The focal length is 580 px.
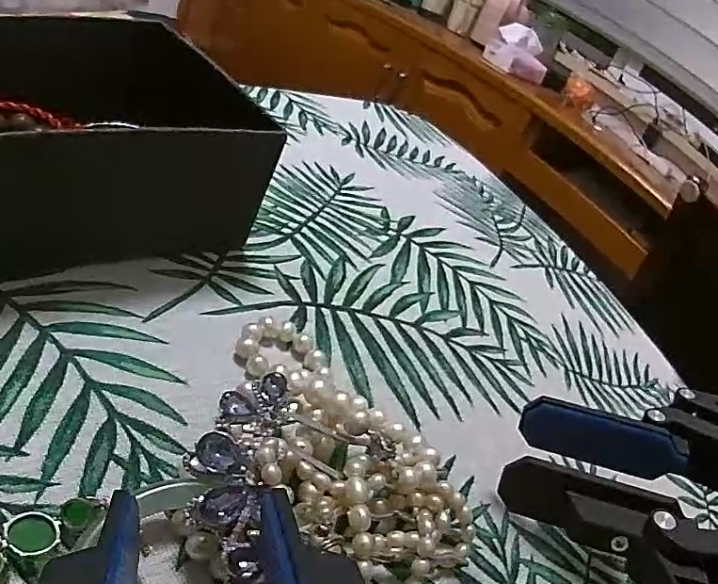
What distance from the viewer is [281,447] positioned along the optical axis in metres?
0.141

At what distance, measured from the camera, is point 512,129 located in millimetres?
1287

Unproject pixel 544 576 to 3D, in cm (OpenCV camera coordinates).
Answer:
(7.2, 9.6, 18.2)

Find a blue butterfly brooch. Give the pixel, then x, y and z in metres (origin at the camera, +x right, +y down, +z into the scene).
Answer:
(235, 465), at (-0.029, 0.041, 0.131)

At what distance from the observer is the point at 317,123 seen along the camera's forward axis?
0.388m

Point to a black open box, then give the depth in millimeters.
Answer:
[89,185], 169 millimeters

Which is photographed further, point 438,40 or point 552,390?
point 438,40

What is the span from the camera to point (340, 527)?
139 millimetres

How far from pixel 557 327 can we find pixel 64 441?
0.877 feet

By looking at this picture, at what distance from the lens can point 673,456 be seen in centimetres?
17.0

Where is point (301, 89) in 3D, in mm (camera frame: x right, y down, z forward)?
(-150, -630, 1722)

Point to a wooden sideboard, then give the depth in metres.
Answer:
(485, 98), 1.321 metres

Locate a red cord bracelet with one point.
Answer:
(1, 113)

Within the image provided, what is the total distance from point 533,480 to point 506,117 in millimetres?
1263

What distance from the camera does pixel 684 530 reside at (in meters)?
0.130

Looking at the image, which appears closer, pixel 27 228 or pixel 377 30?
pixel 27 228

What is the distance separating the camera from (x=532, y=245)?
15.50 inches

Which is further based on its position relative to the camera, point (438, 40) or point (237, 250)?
point (438, 40)

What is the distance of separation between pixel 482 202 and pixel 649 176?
1033 mm

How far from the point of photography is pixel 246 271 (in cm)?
23.0

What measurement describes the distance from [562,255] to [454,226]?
0.104 metres
